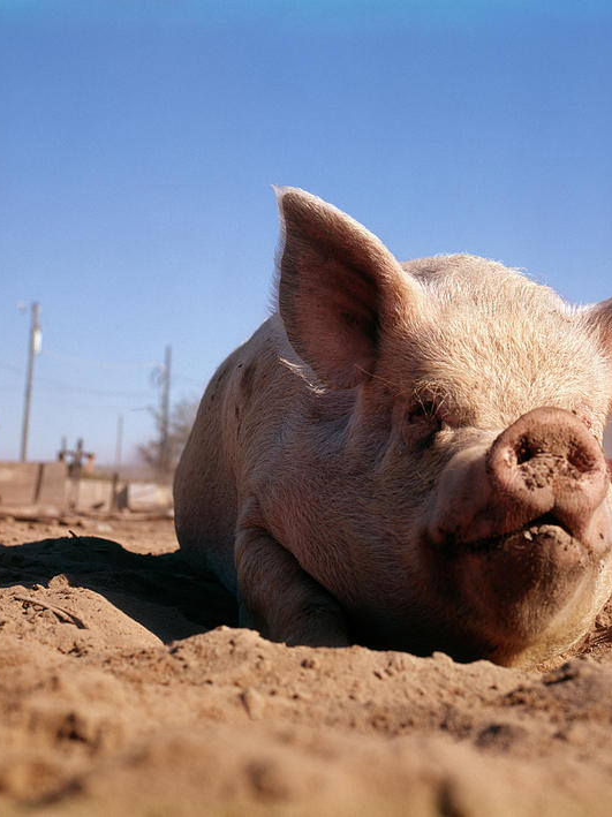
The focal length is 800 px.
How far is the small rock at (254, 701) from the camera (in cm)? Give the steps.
Edge pixels: (244, 689), (262, 716)
Actual size: about 8.2 cm
Size in the image = sqrt((262 - 244)^2 + (716 - 689)^2) = 32 px
Depth = focal length * actual size / size in the image = 800 * 8.2 / 32 = 205.0 cm
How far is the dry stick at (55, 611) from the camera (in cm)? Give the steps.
Edge pixels: (12, 595), (87, 625)
Actual size: about 32.9 cm
Size in the image = sqrt((87 - 12)^2 + (625 - 595)^2) = 81 px
Depth = focal length * actual size / size in the image = 800 * 32.9 / 81 = 324.9 cm
